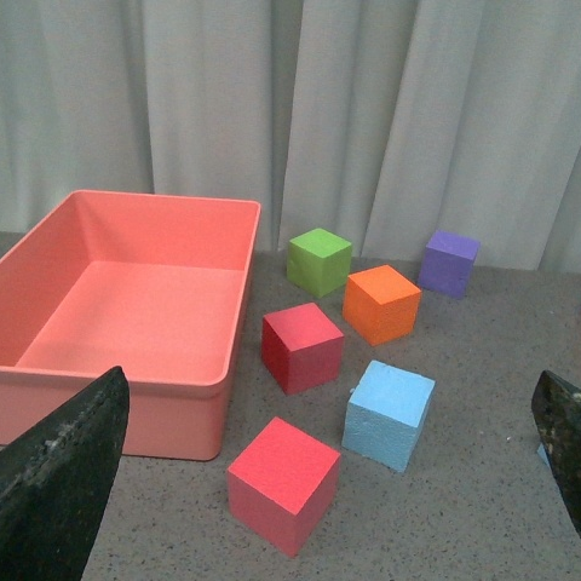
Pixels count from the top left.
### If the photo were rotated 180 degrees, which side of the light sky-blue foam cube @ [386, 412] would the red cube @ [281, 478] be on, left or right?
right

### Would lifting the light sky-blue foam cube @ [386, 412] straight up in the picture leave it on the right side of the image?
yes

